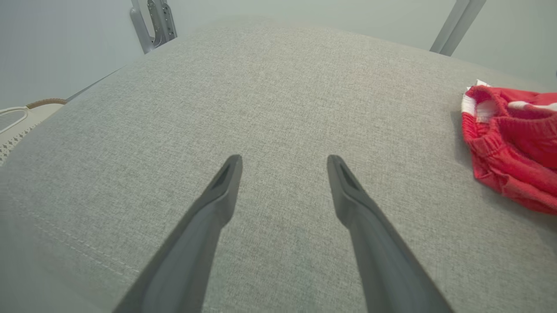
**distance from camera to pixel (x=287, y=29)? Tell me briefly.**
It's 36.7cm away.

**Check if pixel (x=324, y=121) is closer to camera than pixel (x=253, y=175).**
No.

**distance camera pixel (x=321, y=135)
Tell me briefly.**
Looks like 19.9cm.

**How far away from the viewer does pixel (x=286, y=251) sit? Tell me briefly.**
14.3cm.

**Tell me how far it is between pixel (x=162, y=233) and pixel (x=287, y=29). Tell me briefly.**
Just about 35.9cm.

